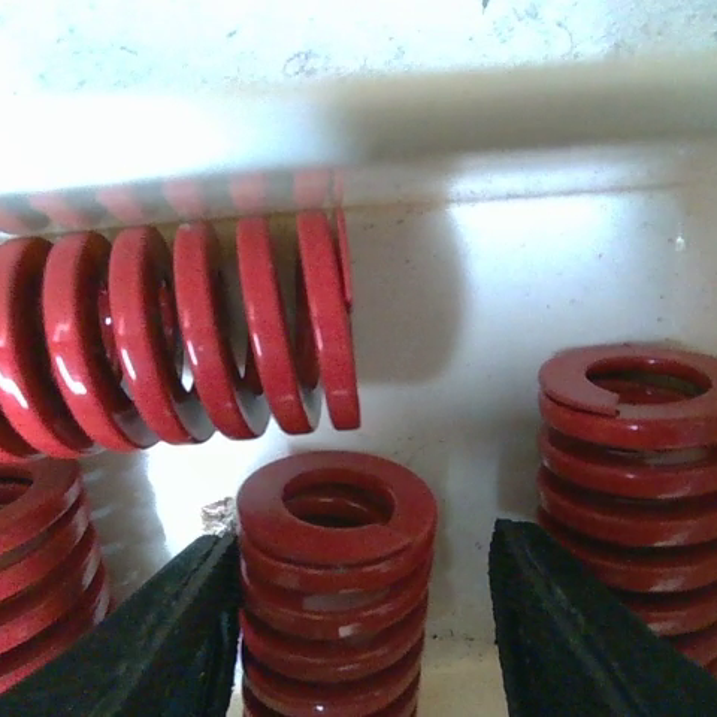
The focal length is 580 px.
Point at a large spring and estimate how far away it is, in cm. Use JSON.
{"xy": [336, 538], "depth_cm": 7.4}
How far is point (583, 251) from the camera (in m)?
0.094
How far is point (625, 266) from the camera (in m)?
0.095
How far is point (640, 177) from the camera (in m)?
0.091
